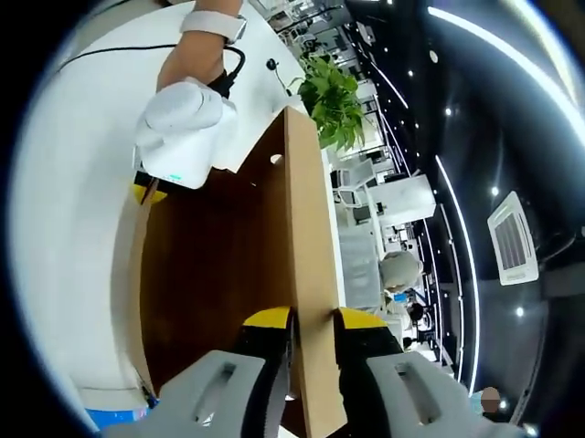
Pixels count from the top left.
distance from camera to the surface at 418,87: 296 centimeters
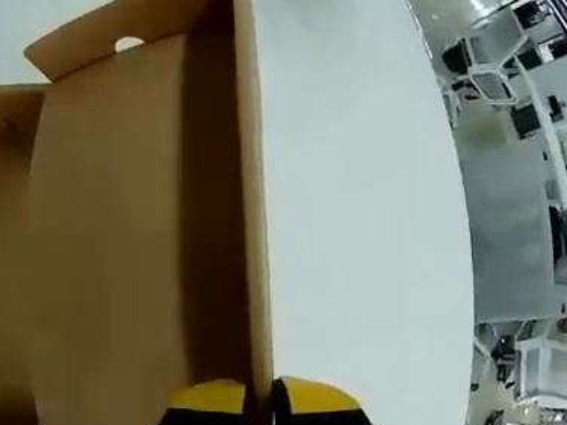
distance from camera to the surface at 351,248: 42 centimeters
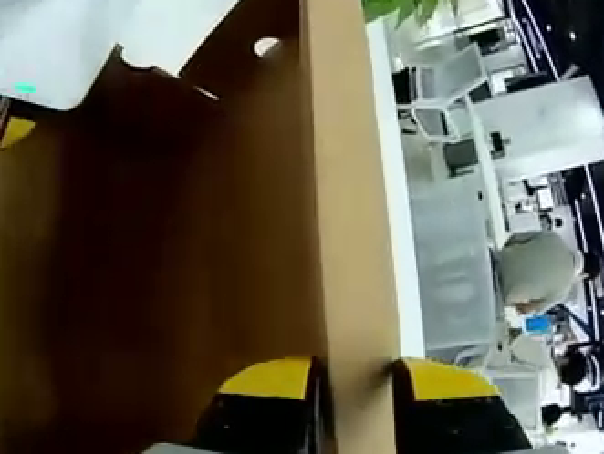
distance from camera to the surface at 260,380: 9 centimeters
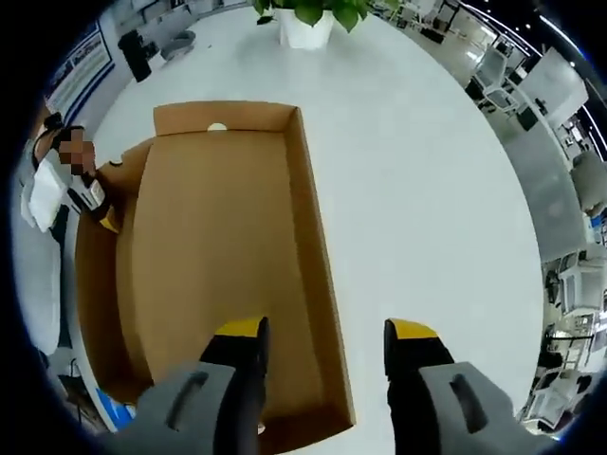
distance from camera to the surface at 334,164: 26 centimeters
